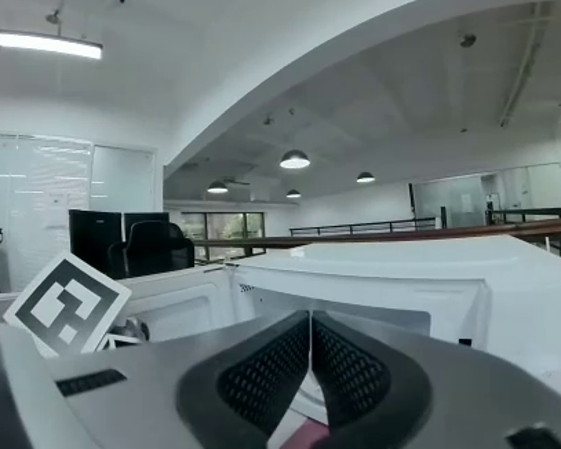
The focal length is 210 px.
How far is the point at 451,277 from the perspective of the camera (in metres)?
0.135

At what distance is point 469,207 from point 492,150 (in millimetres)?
1504

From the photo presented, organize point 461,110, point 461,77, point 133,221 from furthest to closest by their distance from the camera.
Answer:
point 461,110, point 461,77, point 133,221

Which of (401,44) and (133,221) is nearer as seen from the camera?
(133,221)

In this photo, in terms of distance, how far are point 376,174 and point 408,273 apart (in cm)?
581.2

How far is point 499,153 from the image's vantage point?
3037mm

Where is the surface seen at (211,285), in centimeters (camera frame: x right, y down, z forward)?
(-10.6, 9.3, 31.2)

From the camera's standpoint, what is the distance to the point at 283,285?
269 mm

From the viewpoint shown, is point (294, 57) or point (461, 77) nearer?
point (294, 57)

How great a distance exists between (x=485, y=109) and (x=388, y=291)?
17.560 feet

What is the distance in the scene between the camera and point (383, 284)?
0.583 ft

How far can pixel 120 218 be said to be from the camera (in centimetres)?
136.6

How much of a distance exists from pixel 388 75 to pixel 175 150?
134.99 inches

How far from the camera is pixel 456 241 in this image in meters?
0.275

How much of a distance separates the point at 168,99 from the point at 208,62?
1.272 meters

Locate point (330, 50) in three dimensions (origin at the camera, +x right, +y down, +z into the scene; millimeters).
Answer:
(273, -1081, 1029)

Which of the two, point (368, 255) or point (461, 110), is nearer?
point (368, 255)

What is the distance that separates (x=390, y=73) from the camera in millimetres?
2513

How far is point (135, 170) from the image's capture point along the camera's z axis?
2.805 m

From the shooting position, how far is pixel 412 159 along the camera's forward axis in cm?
452.4

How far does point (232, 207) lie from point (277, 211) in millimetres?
1468

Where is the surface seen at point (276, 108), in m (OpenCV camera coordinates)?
(-0.122, -2.134, 3.542)

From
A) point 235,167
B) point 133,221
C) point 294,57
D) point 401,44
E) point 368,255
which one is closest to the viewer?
point 368,255
